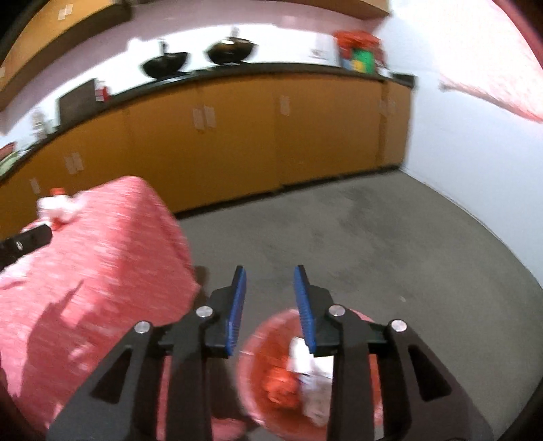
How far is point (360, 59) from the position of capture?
122.4 cm

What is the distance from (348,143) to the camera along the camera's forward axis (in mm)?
1228

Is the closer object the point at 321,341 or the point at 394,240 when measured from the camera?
the point at 321,341

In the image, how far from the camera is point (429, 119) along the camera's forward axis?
110.0 cm

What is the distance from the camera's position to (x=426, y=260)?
0.759m

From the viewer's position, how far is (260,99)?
0.920m

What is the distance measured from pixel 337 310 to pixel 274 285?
71.8 centimetres

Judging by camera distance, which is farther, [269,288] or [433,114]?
[433,114]

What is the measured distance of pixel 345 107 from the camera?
107.4cm

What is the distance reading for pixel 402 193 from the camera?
1255mm

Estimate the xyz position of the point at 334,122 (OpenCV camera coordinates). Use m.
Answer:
(0.388, -0.601, 1.114)

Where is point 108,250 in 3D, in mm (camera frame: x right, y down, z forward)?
(-220, 39, 219)

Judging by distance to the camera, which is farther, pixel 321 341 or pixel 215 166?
pixel 215 166

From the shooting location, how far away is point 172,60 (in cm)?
77.6

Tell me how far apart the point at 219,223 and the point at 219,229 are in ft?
0.203

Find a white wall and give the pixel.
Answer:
(475, 152)

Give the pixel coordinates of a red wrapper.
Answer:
(281, 386)

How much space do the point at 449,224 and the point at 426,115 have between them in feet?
2.824

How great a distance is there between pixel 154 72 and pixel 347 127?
3.970 feet

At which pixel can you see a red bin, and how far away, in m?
[264, 334], 0.348 m
